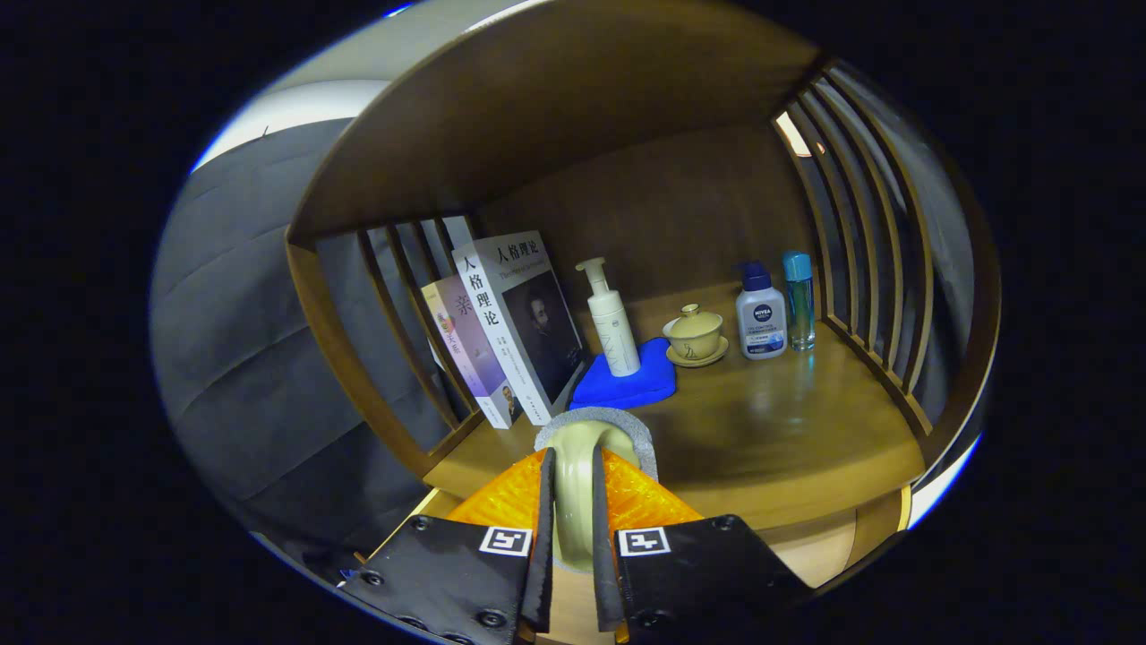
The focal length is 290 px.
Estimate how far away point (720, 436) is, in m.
0.24
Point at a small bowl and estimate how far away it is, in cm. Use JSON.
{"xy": [694, 343], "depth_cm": 34.9}
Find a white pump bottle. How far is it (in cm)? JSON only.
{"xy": [606, 307], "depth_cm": 36.8}
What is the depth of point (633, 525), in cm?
7.5
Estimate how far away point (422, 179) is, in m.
0.25
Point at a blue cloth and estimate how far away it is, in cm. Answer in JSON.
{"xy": [642, 388], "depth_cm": 34.1}
